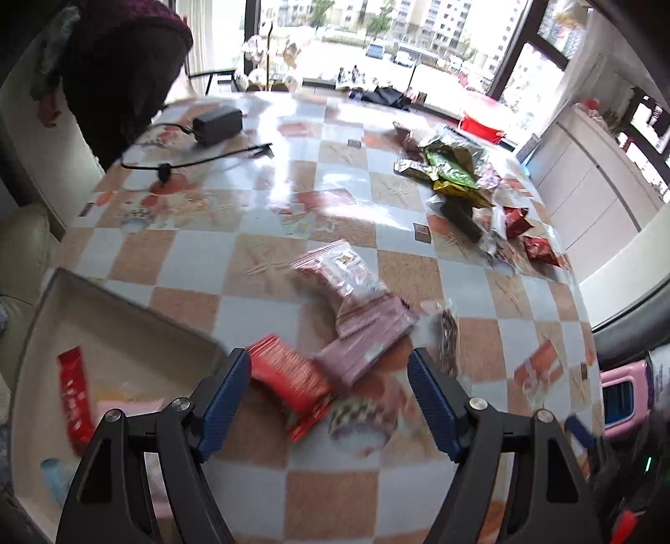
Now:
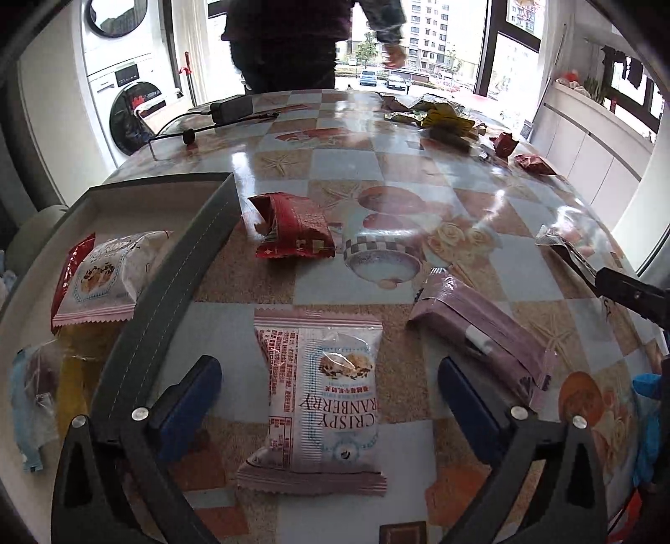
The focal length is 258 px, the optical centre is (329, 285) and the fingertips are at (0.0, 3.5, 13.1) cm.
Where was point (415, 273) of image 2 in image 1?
[384, 443]
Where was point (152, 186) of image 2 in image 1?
[128, 307]
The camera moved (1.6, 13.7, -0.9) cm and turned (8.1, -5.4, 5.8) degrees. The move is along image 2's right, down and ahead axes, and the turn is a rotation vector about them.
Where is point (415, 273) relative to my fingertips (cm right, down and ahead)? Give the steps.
Match in image 1: (384, 443)
Lens distortion: too large to triangulate
Depth by eye ≈ 14.5 cm
Right of the camera ≈ 5.0 cm
Down from the camera ≈ -0.7 cm
From the fingertips = (right, down, depth) − fingertips = (5.0, -0.7, 14.5) − (0.0, 3.5, 13.1) = (5.0, -4.2, 1.4) cm
If I closed now, would that point be between the fingertips? no
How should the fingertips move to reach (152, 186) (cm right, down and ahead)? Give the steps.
Match in image 1: (128, 307)
Lens distortion: too large to triangulate
Depth by eye ≈ 16.5 cm
Right of the camera ≈ -14.6 cm
Down from the camera ≈ -8.2 cm
From the fingertips = (right, down, depth) − fingertips = (-14.6, -8.2, 16.5) − (0.0, 3.5, 13.1) = (-14.6, -11.7, 3.4) cm
If I closed now, would that point be between the fingertips? no
